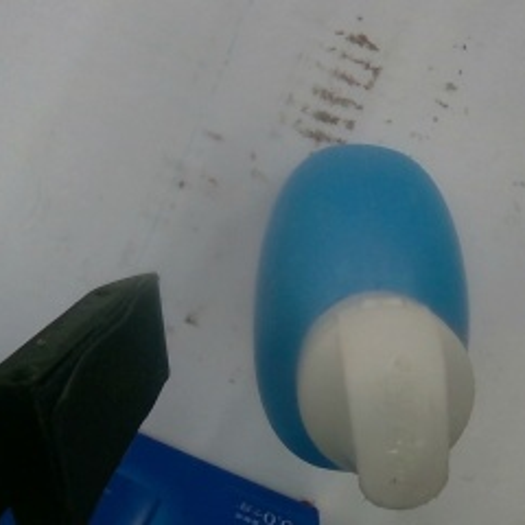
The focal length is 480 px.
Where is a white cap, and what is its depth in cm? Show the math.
Pixel: (388, 390)
Edges: (317, 321), (447, 451)
Apparent size = √((447 - 317)² + (451 - 321)²) = 184 px
True size ≈ 3.2 cm
Depth = focal length · true size / apparent size = 480 · 3.2 / 184 = 8.3 cm
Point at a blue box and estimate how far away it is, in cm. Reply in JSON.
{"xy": [169, 488], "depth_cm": 24.4}
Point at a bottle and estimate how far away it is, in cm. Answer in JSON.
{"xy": [362, 316], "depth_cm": 8.7}
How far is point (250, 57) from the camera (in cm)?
25.4
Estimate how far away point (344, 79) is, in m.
0.258
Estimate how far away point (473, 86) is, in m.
0.264
